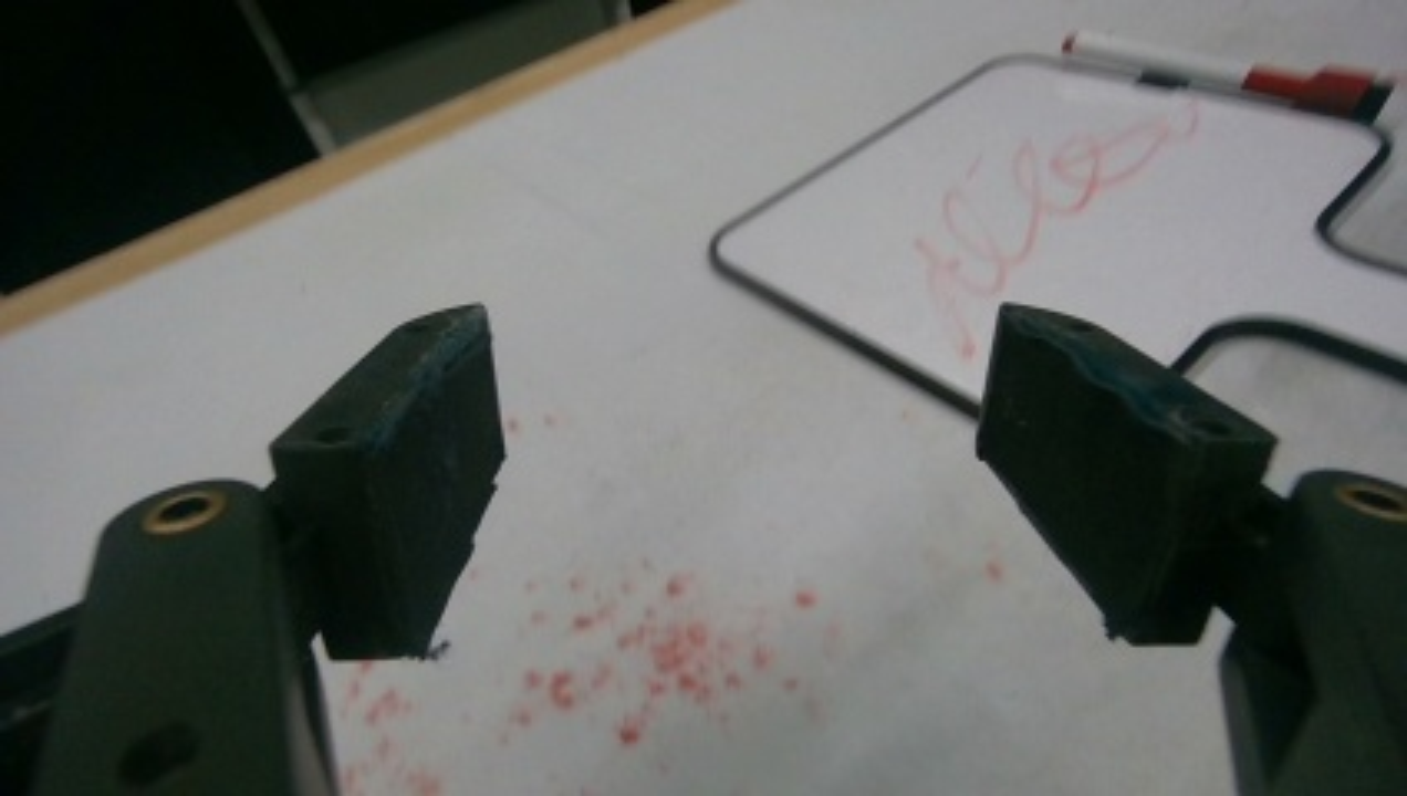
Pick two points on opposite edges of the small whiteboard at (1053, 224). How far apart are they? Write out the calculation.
Physical size ≈ 21.6 cm
Edge pixels: (715, 261), (1351, 192)
Size in pixels = √((1351 - 715)² + (261 - 192)²) = 640 px
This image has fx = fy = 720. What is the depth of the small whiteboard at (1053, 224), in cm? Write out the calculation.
Depth = focal length × physical size / size in pixels = 720 × 21.6 / 640 = 24.3 cm
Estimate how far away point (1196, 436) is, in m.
0.073
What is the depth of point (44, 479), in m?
0.250
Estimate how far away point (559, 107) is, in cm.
40.5
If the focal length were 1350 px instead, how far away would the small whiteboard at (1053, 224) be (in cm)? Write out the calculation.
Depth = focal length × physical size / size in pixels = 1350 × 21.6 / 640 = 45.6 cm
